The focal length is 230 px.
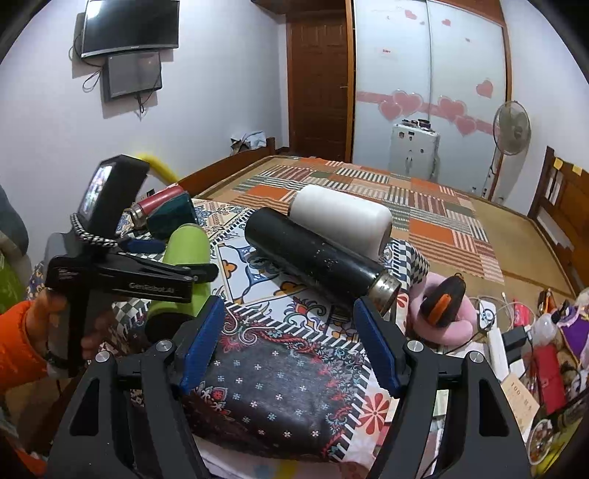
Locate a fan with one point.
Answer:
[512, 129]

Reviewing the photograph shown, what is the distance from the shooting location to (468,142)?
4.560 feet

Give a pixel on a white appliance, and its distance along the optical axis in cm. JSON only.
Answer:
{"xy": [415, 147], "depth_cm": 139.7}

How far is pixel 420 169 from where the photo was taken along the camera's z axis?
1462 millimetres

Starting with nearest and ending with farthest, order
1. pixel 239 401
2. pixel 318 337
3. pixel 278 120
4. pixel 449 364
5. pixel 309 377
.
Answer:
pixel 449 364 → pixel 239 401 → pixel 309 377 → pixel 318 337 → pixel 278 120

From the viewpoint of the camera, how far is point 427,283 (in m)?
0.44

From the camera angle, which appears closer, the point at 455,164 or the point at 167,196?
the point at 167,196

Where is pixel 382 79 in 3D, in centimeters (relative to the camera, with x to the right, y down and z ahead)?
(83.4, -145.8, 148.9)

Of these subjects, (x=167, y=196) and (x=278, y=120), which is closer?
(x=167, y=196)

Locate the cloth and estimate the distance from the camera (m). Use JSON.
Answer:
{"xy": [279, 390], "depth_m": 0.169}

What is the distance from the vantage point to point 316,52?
200.7cm

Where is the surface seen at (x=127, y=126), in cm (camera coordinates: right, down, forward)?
(-97.4, -72.0, 99.2)

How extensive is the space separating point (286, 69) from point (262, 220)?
2.95 m

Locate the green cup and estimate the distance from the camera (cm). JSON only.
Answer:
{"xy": [184, 254], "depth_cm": 22.8}

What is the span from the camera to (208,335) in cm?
8.6

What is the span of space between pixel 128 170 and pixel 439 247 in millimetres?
790

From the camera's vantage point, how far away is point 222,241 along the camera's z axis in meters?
0.36

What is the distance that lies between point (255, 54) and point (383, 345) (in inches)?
106.88

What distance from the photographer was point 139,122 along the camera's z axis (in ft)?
3.48

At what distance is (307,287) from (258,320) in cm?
7.5

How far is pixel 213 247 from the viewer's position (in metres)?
0.35
